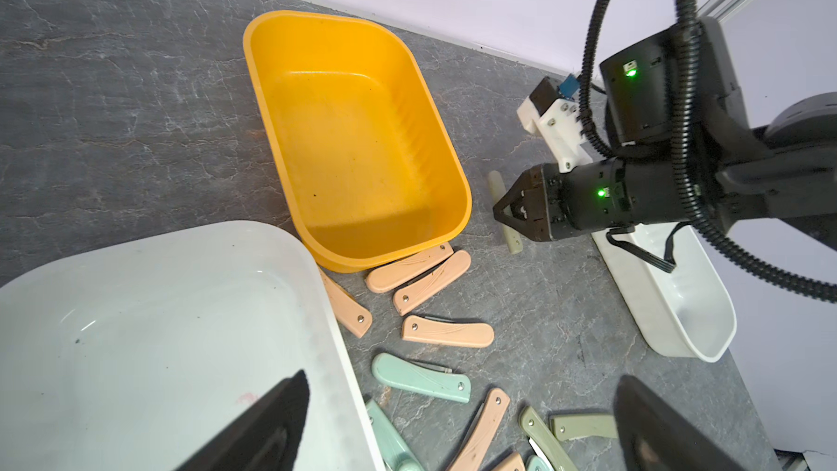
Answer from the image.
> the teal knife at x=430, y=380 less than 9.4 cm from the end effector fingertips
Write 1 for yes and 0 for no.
0
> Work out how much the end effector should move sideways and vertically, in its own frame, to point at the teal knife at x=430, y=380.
left by 1.9 cm / down by 16.7 cm
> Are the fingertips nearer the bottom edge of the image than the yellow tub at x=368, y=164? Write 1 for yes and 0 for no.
1
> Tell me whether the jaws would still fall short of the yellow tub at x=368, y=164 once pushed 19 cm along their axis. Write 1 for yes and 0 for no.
1
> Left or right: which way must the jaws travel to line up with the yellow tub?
left
